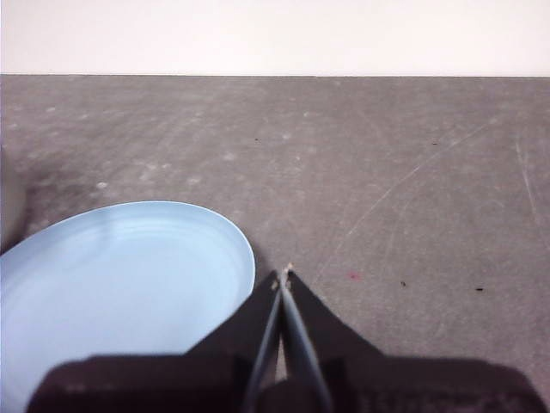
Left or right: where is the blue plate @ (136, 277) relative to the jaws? left
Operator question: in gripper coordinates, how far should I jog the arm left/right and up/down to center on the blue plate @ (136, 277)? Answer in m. left: 0.114; down: 0.090
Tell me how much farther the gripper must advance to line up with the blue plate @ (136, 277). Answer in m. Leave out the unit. 0.148
